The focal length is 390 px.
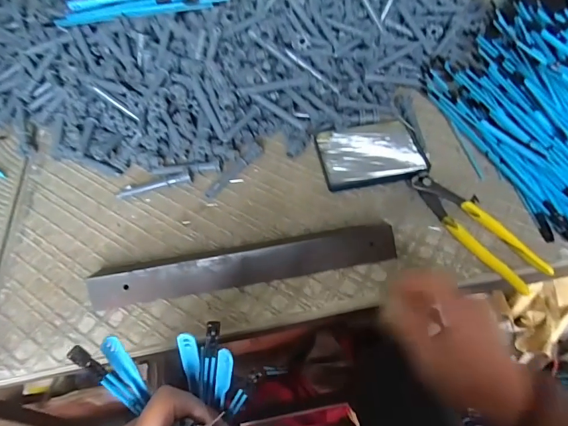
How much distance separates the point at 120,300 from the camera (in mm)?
393

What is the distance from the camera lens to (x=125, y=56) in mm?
525

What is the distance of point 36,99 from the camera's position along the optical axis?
0.557 metres

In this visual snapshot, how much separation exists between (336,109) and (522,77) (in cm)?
24.6

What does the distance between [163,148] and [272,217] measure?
17.9 centimetres

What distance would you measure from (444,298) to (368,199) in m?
0.207

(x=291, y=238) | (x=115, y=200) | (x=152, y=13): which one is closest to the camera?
(x=291, y=238)

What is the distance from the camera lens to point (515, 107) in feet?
1.625

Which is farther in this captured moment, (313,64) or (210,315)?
(313,64)

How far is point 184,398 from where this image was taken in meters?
0.255

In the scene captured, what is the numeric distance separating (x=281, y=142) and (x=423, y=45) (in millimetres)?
271

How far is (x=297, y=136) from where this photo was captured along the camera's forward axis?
1.655 ft

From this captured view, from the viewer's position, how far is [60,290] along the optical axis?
41.0cm

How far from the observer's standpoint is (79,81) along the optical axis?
51.3 centimetres

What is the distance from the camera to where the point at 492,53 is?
542mm

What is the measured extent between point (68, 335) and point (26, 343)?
0.041m

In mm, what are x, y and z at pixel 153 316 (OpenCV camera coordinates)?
(-131, 105, 388)

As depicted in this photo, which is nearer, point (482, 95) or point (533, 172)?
point (533, 172)

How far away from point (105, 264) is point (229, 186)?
16.8cm

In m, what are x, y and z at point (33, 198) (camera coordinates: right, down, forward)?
(-0.315, -0.019, 0.487)

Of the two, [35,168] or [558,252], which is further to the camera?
[35,168]

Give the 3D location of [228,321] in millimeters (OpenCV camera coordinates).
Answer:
(-54, 106, 377)

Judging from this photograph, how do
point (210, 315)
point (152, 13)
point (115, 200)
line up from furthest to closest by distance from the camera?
point (152, 13) > point (115, 200) > point (210, 315)
